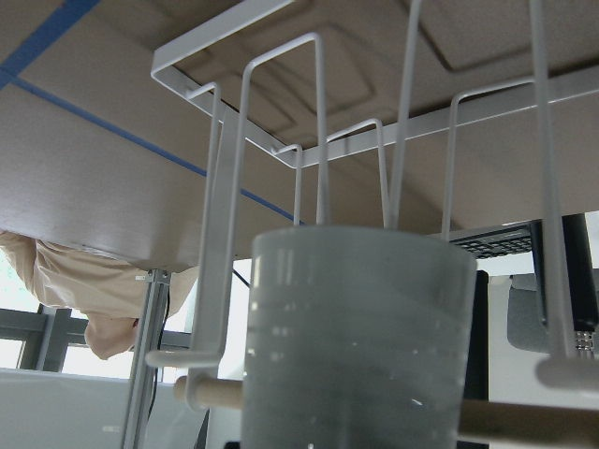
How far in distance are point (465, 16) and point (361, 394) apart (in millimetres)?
171

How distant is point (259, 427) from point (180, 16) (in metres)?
0.184

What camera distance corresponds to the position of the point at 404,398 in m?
0.106

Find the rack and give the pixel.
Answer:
(222, 235)

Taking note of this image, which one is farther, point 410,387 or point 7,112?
point 7,112

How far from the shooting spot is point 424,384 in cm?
10.9

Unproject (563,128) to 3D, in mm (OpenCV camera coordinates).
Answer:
(168, -60, 275)

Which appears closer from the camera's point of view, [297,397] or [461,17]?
[297,397]

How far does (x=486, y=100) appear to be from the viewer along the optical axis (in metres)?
0.249

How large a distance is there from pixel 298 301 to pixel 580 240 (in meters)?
0.599

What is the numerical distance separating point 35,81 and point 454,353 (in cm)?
28.0

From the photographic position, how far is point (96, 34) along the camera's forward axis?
8.70 inches

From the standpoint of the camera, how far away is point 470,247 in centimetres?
81.6

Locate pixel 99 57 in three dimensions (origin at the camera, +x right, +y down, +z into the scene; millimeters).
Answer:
(-111, -91, 238)

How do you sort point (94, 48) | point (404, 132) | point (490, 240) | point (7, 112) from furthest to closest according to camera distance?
1. point (490, 240)
2. point (7, 112)
3. point (94, 48)
4. point (404, 132)

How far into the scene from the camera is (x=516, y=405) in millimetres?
140

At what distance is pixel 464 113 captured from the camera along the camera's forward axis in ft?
0.836

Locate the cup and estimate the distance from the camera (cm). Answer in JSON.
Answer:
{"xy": [360, 347], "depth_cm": 10.6}

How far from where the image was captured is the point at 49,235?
23.96 inches
